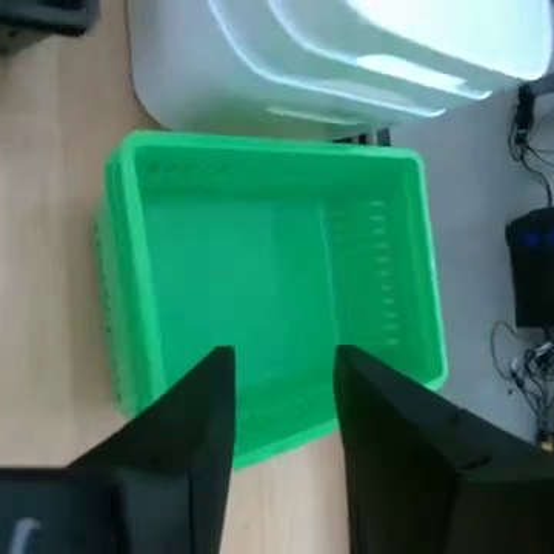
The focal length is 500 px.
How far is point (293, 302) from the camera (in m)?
0.256
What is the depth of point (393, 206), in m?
0.240
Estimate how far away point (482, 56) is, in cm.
15.5
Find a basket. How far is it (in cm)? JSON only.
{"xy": [266, 236], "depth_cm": 24.8}
